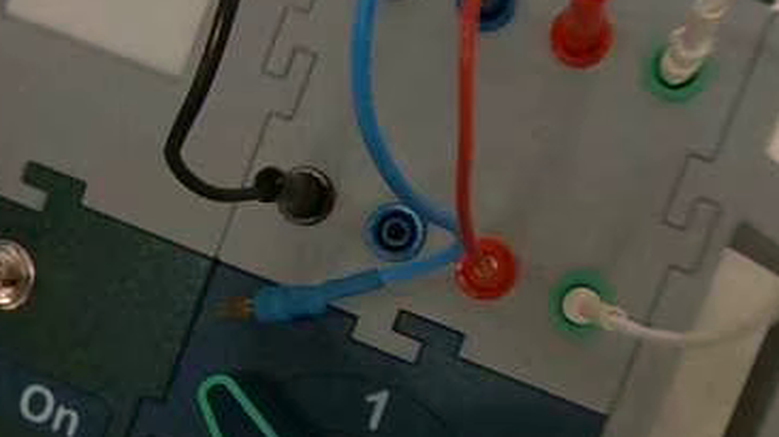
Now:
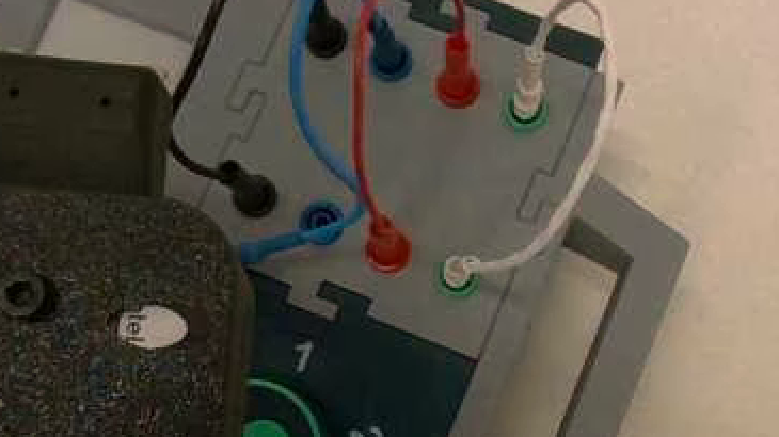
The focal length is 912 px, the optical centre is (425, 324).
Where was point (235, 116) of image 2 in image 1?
[275, 83]
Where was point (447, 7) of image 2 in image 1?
out of view
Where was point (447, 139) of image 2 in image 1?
[564, 111]
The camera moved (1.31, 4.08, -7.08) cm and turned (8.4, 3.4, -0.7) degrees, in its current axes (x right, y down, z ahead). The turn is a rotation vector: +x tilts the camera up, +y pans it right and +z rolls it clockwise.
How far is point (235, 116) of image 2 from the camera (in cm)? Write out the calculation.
Match in image 1: (275, 83)
Lens distortion: small
Without the rotation = (275, 83) rotated by (-8.4, -3.4, 0.7) degrees = (226, 218)
Parallax in y = 218 - 116 = 102 px
Pixels from centre = 218 - 324 = -106 px
Depth = (focal length × move down - pixels from centre × move ahead) / parallax = (912 × 4.08 - (-106) × (-7.08)) / 102 = (3720.96 - 750.48) / 102 = 2970.48 / 102 = 29.1 cm
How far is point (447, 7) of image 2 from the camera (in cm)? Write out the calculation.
Match in image 1: out of view, so can't triangulate
Depth by eye ≈ 28.9 cm
